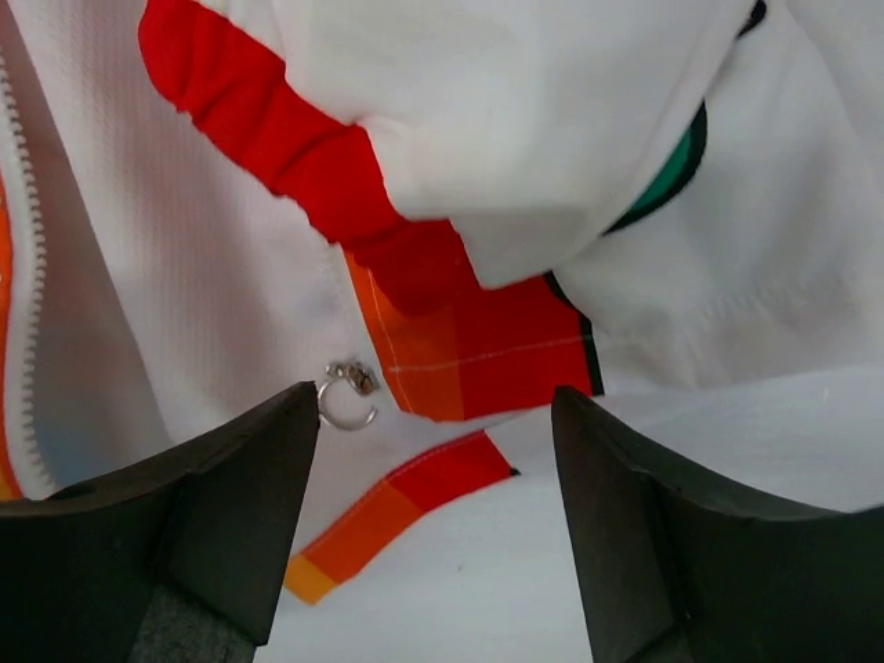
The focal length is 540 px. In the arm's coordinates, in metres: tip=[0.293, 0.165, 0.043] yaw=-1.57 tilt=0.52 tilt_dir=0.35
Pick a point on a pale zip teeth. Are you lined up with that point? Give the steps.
Pale zip teeth: pixel (25, 220)
Spot straight below the gripper: (449, 364)
Error right in the image ~ -0.137 m
Error up in the image ~ 0.040 m
Image right, in the arm's axes = (cos(yaw), sin(yaw)) = (cos(-1.57), sin(-1.57)) = (0.001, -1.000)
Image up, in the arm's axes = (-sin(yaw), cos(yaw)) = (1.000, 0.001)
Move = error right * image right + error up * image up = -0.137 * (0.001, -1.000) + 0.040 * (1.000, 0.001) = (0.040, 0.137) m
Goal = tip + move = (0.293, 0.165) + (0.040, 0.137) = (0.333, 0.302) m
Distance to move = sqrt(0.040**2 + 0.137**2) = 0.143 m
Lined up (within 0.02 m)? 0.143 >= 0.02, so no
